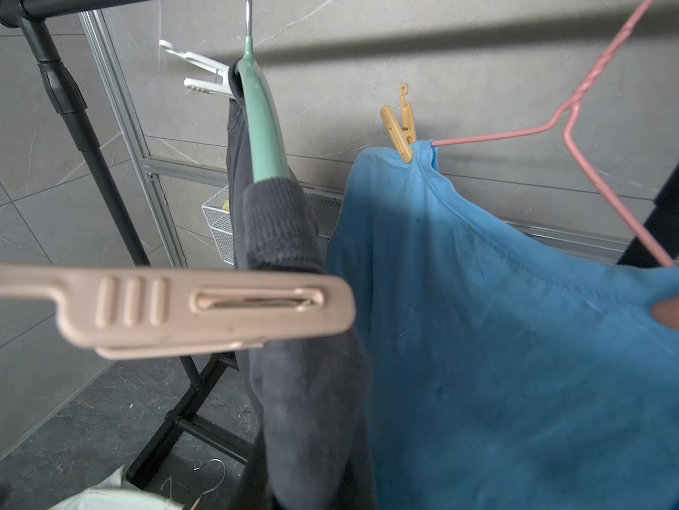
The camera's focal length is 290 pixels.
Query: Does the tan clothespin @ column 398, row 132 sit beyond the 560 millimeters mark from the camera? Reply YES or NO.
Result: NO.
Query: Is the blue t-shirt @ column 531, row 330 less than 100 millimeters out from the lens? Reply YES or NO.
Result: NO.
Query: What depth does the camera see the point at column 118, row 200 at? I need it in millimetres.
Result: 378 millimeters.
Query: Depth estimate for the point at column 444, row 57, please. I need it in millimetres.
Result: 365 millimeters.
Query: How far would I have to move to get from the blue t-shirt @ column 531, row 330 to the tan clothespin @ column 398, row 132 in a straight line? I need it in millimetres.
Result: 194 millimeters.
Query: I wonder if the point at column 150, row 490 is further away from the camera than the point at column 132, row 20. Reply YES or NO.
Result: NO.
